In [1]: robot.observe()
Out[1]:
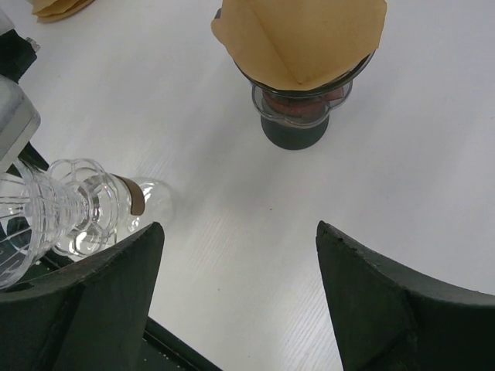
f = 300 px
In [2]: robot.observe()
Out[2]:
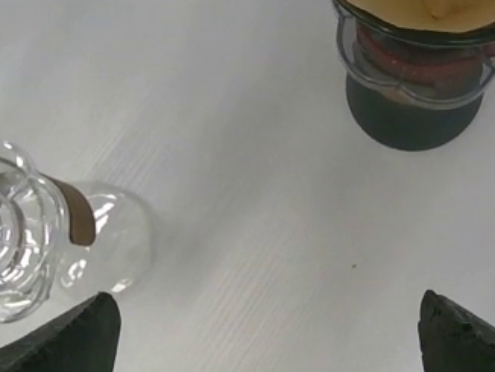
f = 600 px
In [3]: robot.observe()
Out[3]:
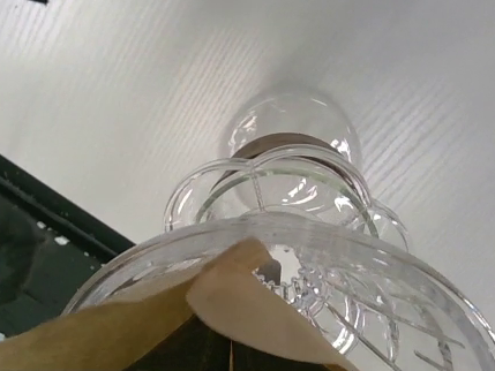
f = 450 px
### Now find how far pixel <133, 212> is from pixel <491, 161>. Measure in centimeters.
23.7 centimetres.

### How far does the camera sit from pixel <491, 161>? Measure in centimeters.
28.0 centimetres.

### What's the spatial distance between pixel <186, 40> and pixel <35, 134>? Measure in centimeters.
12.3 centimetres.

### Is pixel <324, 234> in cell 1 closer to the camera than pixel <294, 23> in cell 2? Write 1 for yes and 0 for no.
1

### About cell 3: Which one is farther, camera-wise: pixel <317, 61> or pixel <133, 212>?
Pixel <133, 212>.

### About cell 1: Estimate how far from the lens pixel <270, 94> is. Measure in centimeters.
27.9 centimetres.

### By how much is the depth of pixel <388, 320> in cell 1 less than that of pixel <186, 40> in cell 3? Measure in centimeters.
20.0 centimetres.

